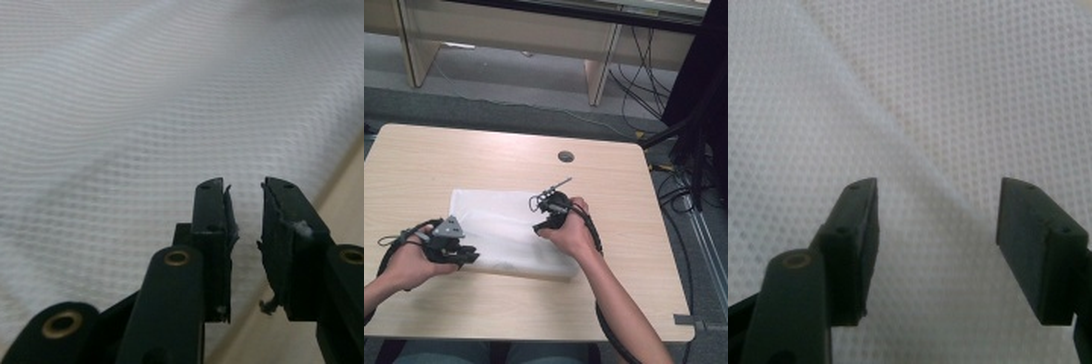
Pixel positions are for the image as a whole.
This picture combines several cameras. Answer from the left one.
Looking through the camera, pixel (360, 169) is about 17.0 cm away.
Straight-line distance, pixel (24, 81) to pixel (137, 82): 6.7 cm.
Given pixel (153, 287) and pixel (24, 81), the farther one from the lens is pixel (24, 81).
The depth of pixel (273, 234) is 8.5 cm.
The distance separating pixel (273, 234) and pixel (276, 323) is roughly 6.0 cm.
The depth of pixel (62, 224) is 15.9 cm.
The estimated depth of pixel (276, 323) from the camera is 12.5 cm.
